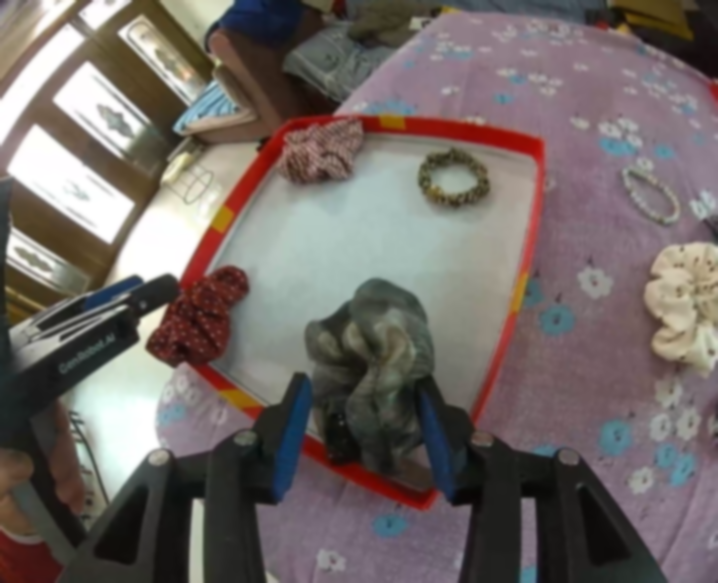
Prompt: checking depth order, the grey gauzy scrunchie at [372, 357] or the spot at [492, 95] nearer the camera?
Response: grey gauzy scrunchie at [372, 357]

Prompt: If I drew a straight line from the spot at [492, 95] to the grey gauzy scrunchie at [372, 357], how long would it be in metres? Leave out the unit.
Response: 0.316

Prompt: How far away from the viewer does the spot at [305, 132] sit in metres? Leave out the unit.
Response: 0.265

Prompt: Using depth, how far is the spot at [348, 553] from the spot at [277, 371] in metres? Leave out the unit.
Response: 0.139

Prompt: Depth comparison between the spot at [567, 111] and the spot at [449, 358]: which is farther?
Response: spot at [567, 111]

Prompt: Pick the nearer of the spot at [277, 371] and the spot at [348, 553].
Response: spot at [348, 553]

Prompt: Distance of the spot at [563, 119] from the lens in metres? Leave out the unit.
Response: 0.212

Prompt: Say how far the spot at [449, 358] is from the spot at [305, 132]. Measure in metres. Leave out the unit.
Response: 0.245

